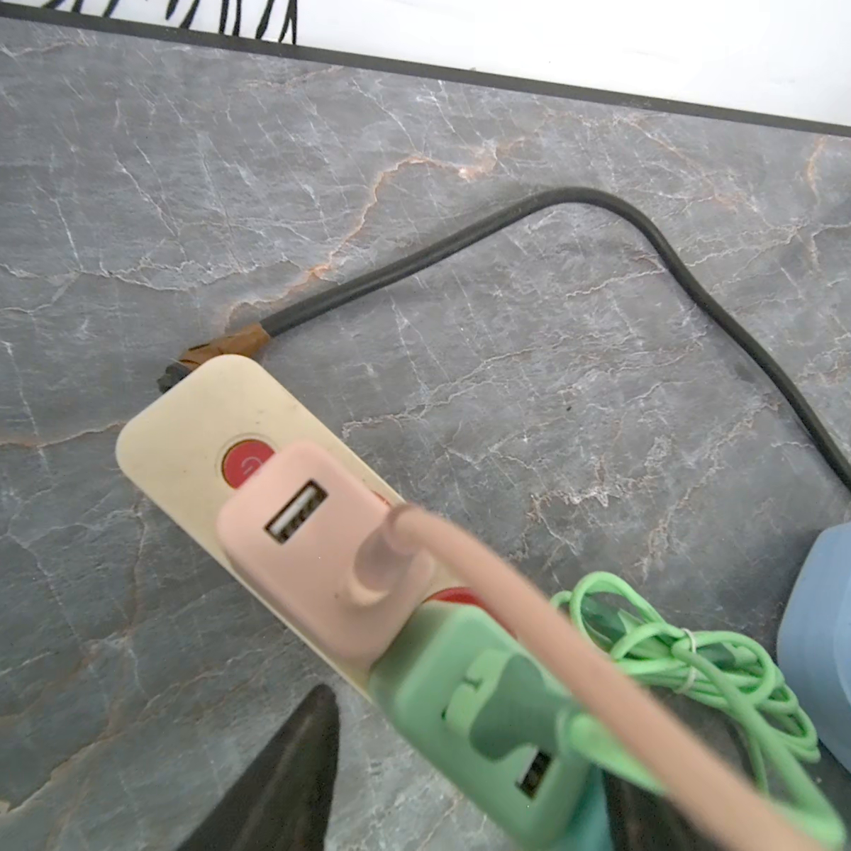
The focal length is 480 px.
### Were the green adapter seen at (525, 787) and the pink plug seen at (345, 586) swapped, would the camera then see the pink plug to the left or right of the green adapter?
Right

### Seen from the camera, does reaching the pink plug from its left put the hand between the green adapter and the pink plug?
No

